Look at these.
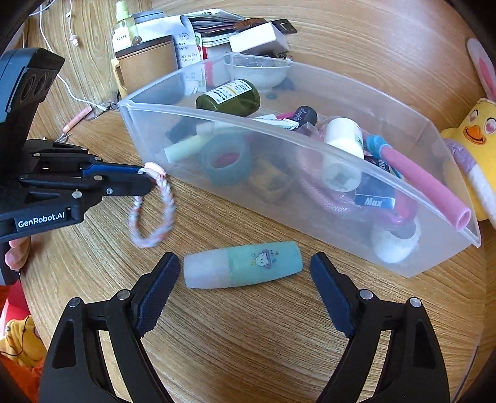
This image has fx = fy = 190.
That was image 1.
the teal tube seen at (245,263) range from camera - 10.6 cm
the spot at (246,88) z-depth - 15.8 cm
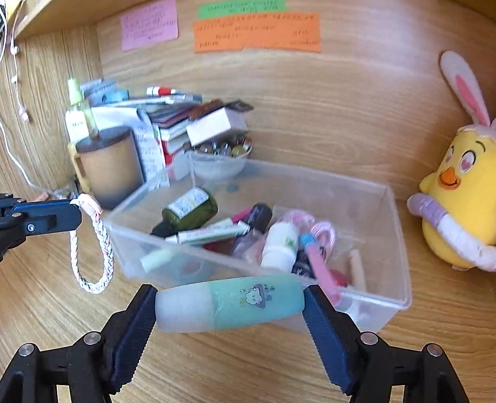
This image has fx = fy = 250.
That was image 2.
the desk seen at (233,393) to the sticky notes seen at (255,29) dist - 44.3 cm
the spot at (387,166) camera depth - 34.4 cm
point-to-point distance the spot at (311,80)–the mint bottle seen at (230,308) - 33.9 cm
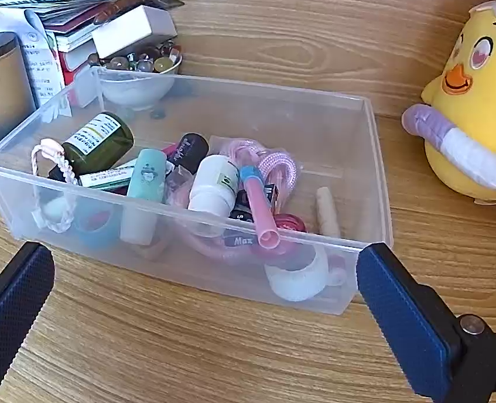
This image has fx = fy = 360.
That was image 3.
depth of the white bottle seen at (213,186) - 22.1 cm
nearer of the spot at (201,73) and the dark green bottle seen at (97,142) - The dark green bottle seen at (97,142)
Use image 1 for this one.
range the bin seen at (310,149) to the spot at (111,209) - 16.7 cm
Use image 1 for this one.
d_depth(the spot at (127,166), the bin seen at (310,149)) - 6.8 cm
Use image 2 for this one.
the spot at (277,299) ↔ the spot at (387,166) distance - 33.3 cm
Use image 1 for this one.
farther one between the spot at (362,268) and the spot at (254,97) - The spot at (254,97)
